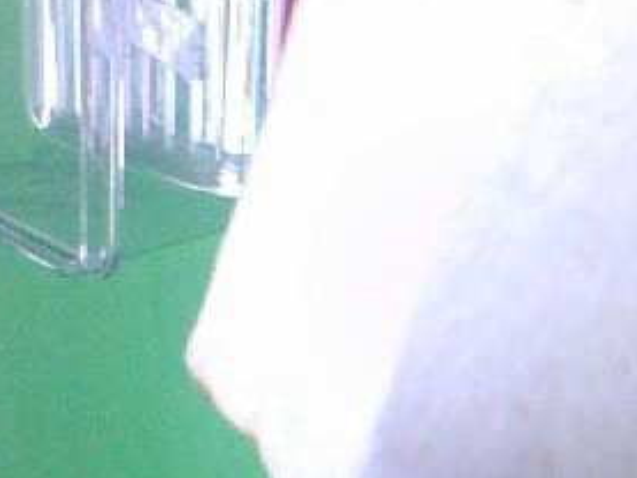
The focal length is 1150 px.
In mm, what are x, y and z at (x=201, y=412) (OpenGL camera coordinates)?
(-31, -47, -315)

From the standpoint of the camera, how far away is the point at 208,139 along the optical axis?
289 mm

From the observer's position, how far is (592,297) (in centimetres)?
9.4

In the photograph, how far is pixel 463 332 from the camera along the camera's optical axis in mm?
106

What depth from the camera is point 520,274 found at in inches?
3.96

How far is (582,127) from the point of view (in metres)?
0.097

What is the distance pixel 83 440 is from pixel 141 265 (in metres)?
0.074

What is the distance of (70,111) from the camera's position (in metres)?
0.338

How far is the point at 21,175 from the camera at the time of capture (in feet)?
1.040

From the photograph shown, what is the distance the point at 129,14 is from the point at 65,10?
0.034 meters

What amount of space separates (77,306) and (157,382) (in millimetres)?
45

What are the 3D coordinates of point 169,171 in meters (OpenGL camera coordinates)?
(-0.038, 0.017, -0.305)

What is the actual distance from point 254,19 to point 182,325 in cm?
9.1

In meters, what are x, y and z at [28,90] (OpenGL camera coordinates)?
(-0.084, 0.043, -0.355)

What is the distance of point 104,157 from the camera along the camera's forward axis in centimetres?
23.4

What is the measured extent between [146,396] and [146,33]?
0.103 m

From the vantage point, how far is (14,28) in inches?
14.02
